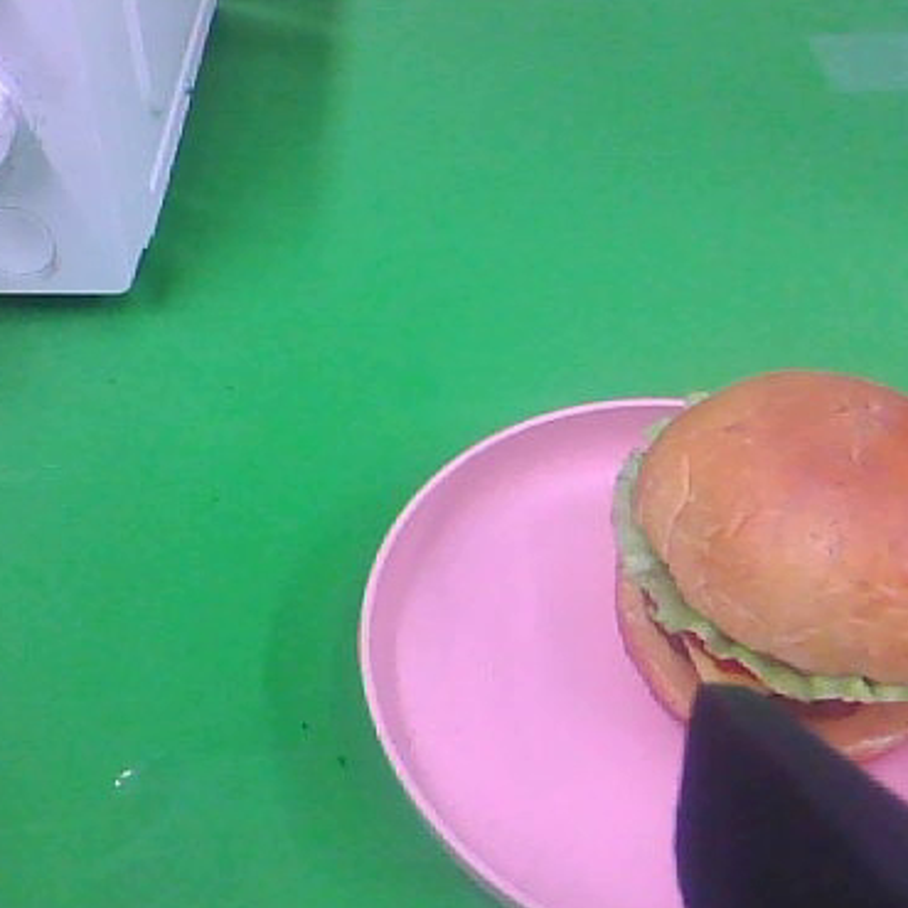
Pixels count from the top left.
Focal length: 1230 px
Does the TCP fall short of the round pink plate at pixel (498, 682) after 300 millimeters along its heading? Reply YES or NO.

NO.

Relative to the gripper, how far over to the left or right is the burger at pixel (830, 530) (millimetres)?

Right 133 millimeters.

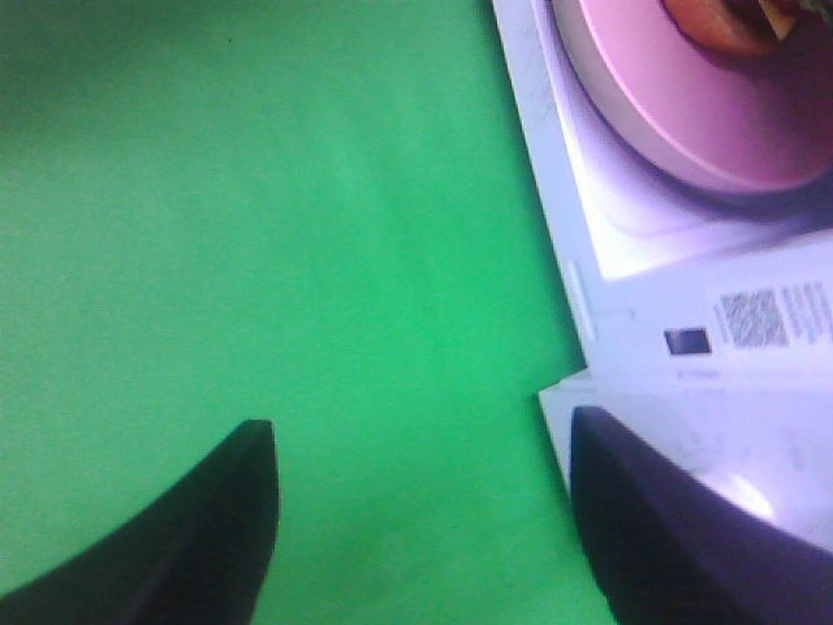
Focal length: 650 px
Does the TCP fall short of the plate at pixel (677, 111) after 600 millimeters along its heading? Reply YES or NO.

NO.

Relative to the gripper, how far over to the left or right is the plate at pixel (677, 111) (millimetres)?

Right 131 millimeters.

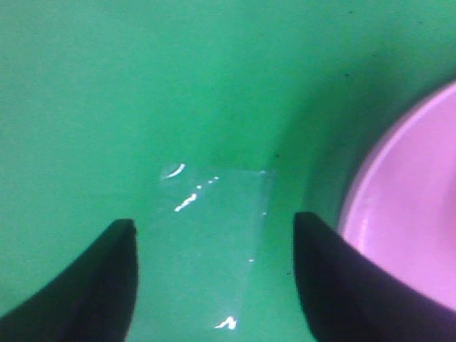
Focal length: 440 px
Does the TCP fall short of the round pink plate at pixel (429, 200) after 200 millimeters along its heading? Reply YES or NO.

NO.

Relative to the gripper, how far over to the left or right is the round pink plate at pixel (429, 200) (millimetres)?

Right 111 millimeters.

